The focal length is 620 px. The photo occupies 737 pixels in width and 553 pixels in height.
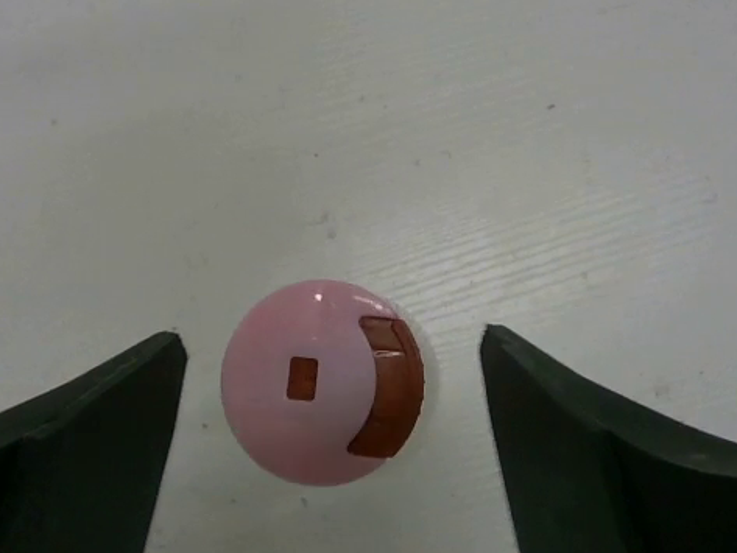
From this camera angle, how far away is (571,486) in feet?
0.296

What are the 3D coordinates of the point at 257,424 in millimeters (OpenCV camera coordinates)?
(-25, 33, 138)

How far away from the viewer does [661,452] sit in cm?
7.4

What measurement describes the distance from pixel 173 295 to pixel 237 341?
0.124 metres

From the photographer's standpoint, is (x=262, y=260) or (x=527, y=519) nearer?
(x=527, y=519)

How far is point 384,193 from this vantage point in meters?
0.257

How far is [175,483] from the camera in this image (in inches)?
9.52

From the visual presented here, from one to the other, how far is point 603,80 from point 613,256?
7.7cm

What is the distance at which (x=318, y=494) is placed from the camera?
0.238 meters

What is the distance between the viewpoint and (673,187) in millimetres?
251

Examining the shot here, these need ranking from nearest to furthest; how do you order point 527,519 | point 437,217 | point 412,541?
1. point 527,519
2. point 412,541
3. point 437,217

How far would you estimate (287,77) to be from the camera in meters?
0.268

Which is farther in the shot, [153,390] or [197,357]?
[197,357]

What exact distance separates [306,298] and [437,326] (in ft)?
0.373

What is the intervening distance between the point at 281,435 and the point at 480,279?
0.133 metres

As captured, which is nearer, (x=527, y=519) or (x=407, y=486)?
(x=527, y=519)

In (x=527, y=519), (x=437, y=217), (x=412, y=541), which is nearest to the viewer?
(x=527, y=519)

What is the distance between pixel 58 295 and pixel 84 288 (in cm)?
1.2

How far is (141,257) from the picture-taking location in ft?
0.846

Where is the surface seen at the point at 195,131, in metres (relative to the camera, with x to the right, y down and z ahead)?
(-0.076, -0.064, 0.266)

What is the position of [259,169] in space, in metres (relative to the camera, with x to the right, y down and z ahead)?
(-0.047, -0.046, 0.262)

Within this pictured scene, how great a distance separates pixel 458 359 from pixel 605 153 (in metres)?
0.105

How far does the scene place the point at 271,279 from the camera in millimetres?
253
